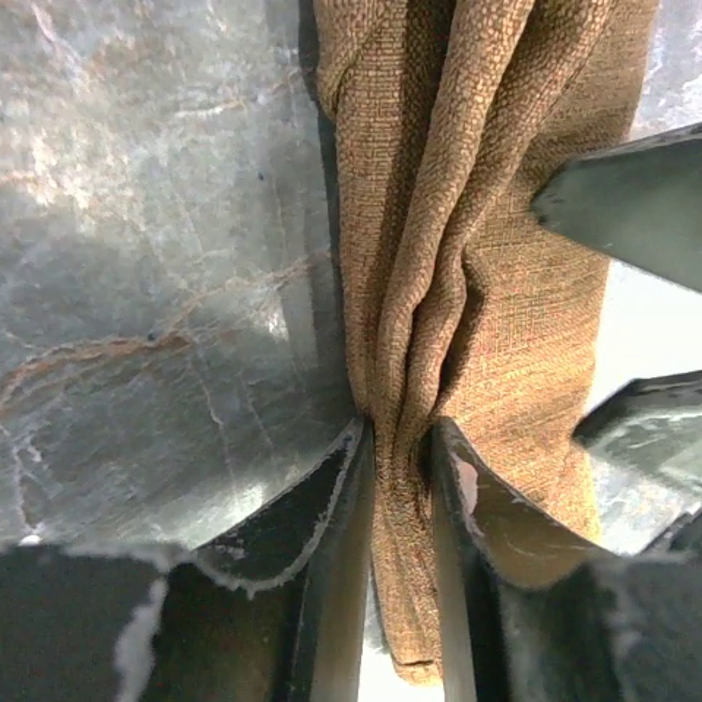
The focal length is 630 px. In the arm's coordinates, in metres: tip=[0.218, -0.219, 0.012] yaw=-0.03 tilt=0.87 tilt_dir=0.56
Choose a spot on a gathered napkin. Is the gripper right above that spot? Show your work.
Gathered napkin: at (476, 88)
Going straight down, the gripper lands at: (398, 431)
Gap right in the image ≈ 0.003 m
Gap up in the image ≈ 0.075 m
Image right, in the arm's axes = (cos(yaw), sin(yaw)) = (cos(-0.03), sin(-0.03)) = (1.000, -0.030)
Image up, in the arm's axes = (-sin(yaw), cos(yaw)) = (0.030, 1.000)
Move = gap right × image right + gap up × image up = 0.003 × (1.000, -0.030) + 0.075 × (0.030, 1.000) = (0.005, 0.075) m
Target = tip + move = (0.218, -0.219) + (0.005, 0.075) = (0.223, -0.144) m
Length of the move = √(0.005² + 0.075²) = 0.075 m
Lined up (within 0.02 m)? 0.075 ≥ 0.02, so no
